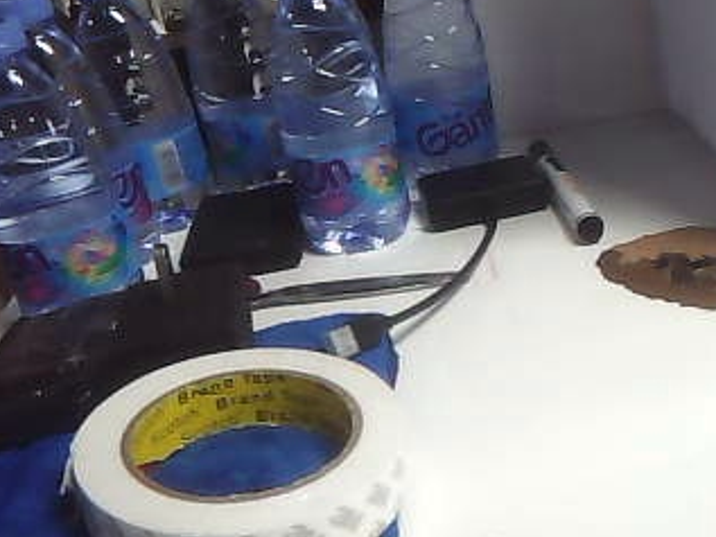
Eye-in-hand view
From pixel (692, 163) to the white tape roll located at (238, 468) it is 14.8in.
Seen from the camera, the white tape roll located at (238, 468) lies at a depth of 15.3in.
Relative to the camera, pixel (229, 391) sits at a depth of 16.5in.
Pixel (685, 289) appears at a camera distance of 19.3in.
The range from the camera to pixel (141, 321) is 18.4in.
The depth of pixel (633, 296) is 19.5in.
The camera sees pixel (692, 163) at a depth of 24.7in.
